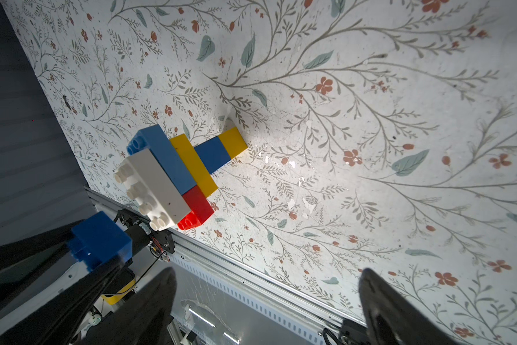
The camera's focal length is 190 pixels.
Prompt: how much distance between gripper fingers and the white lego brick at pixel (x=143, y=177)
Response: 127 millimetres

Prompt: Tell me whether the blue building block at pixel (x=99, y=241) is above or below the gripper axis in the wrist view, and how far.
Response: 1 millimetre up

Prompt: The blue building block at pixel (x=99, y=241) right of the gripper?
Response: No

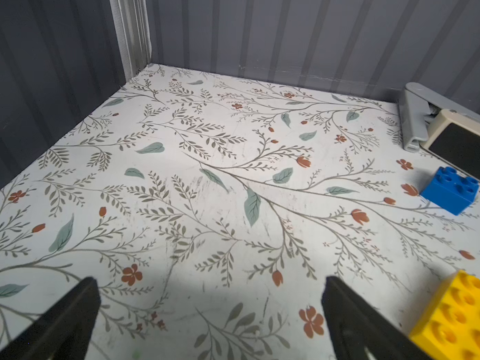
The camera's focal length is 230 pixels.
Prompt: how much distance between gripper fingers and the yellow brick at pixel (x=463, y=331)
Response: 166 millimetres

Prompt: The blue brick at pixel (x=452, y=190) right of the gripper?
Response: Yes

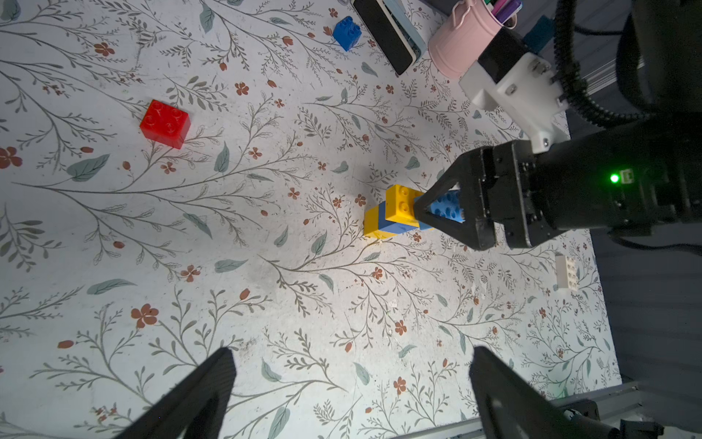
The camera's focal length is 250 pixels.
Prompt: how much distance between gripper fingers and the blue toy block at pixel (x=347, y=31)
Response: 423 millimetres

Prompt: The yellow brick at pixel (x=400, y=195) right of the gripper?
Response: Yes

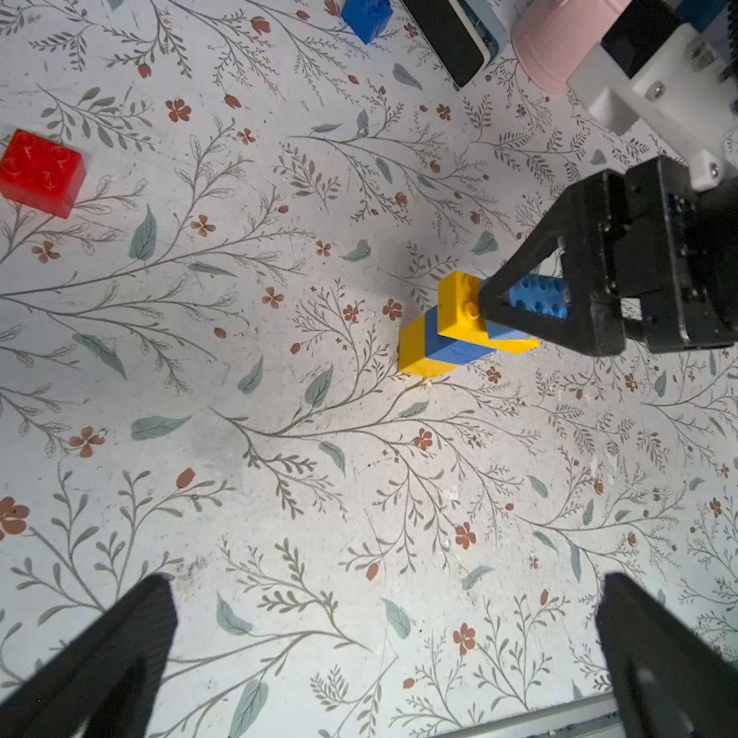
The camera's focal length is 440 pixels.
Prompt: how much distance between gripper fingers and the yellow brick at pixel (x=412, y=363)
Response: 229 millimetres

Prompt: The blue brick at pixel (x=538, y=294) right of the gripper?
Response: Yes

